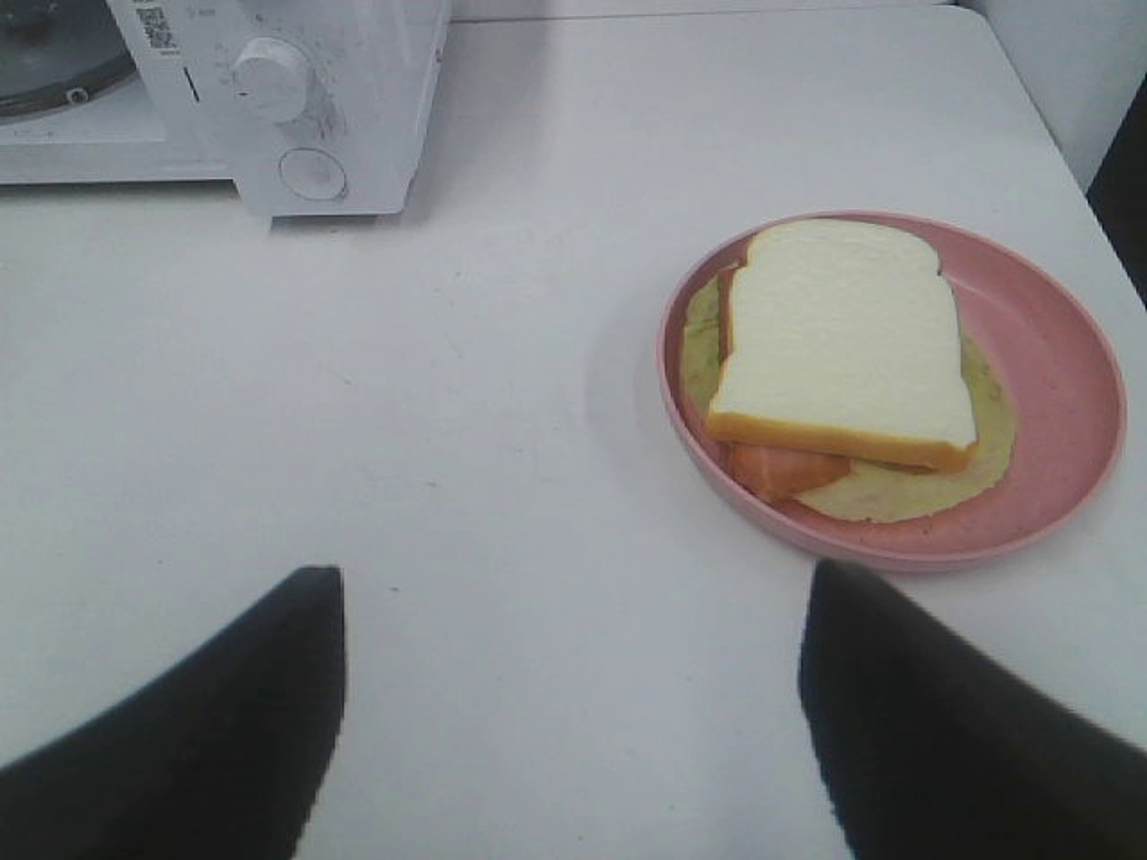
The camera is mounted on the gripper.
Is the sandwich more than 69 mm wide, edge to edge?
yep
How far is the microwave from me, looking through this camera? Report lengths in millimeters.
446 mm
